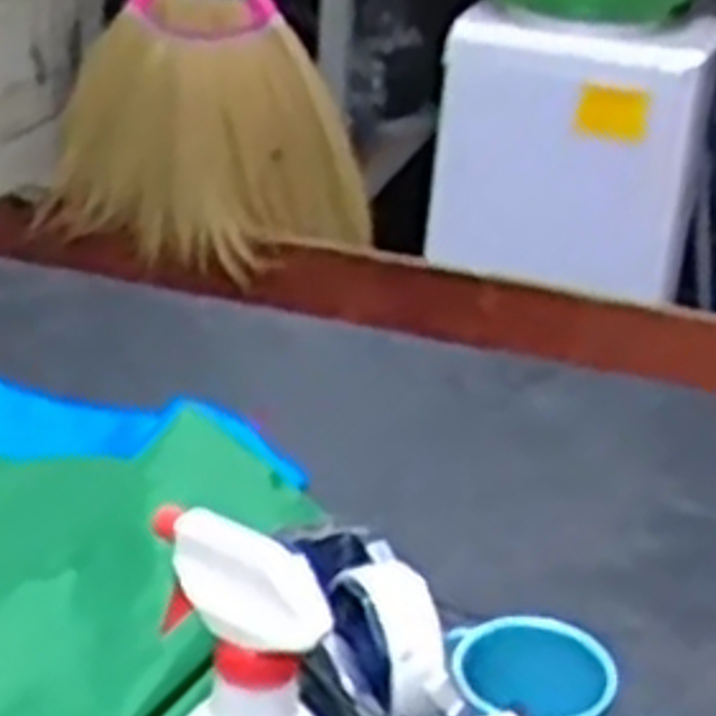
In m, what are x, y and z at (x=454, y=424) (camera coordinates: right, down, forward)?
(0.067, 0.046, 1.116)

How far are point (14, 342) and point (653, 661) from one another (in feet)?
1.901

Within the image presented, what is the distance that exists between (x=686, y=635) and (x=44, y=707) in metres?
0.396

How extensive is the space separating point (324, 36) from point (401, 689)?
5.623 feet

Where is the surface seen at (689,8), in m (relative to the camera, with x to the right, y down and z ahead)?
(0.415, -0.438, 2.039)

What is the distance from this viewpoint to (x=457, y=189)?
206.9 cm

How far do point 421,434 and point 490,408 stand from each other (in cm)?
5.8

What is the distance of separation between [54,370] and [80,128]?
0.843 meters

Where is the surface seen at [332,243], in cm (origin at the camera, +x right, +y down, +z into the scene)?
(-3.1, -14.0, 196.7)

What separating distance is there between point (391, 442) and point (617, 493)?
0.166m

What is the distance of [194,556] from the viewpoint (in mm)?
624

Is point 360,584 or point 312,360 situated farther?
point 312,360

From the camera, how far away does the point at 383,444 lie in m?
1.103

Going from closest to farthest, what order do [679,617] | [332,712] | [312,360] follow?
[332,712] < [679,617] < [312,360]

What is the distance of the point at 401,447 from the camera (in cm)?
109.4

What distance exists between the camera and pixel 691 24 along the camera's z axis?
2032 millimetres

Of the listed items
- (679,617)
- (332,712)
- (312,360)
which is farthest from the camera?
(312,360)

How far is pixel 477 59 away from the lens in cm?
187.6

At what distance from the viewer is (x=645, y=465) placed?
1.061 metres

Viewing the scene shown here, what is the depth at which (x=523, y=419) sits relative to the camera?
1096 millimetres

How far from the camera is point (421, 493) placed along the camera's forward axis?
1.040 metres

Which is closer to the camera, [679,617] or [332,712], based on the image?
[332,712]
